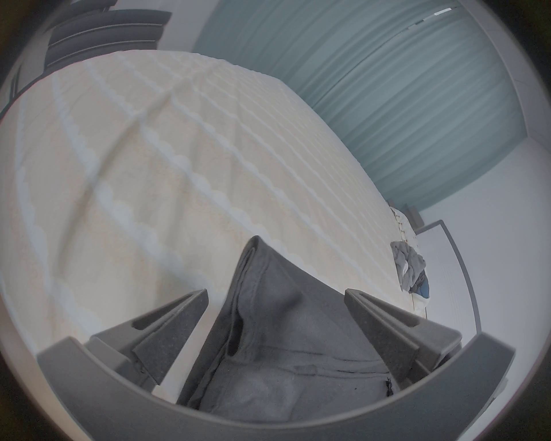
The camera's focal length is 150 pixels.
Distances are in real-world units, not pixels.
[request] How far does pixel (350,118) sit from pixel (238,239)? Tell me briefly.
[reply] Estimated: 151.2 centimetres.
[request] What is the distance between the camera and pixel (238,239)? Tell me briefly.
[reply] Somewhere near 14.0 centimetres.
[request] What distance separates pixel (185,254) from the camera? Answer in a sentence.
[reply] It's about 10.2 centimetres away.
